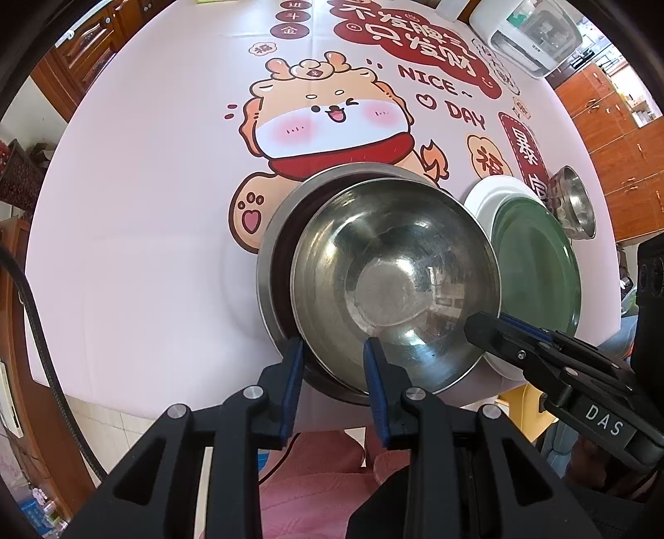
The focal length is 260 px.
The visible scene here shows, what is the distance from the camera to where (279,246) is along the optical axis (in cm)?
13.3

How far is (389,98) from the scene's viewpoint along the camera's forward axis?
9.01 inches

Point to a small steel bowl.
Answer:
(574, 203)

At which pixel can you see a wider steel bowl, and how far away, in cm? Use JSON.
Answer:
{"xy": [278, 248], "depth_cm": 13.3}

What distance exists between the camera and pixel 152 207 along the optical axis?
0.17m

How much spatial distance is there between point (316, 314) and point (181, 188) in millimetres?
157

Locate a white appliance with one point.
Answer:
[527, 32]

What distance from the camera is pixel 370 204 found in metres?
0.13

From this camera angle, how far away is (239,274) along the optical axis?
0.18 meters

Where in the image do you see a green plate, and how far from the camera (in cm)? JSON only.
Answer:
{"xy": [535, 265], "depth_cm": 20.5}

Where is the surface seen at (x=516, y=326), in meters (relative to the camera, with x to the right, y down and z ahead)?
(0.112, 0.027, 0.122)

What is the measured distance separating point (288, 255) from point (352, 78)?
0.24 meters

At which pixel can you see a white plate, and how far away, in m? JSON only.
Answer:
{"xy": [485, 199], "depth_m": 0.210}

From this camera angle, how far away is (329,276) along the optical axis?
13.9 centimetres

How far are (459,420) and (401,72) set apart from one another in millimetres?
369

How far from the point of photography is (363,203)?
13.2 cm

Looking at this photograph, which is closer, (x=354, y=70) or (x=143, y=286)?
(x=143, y=286)

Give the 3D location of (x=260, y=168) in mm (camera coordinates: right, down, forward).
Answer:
(-58, -94, 191)

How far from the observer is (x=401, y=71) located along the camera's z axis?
243 millimetres

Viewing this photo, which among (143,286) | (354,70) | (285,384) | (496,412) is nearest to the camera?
(496,412)

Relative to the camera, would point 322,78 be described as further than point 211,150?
Yes

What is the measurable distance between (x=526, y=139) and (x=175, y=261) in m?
0.51
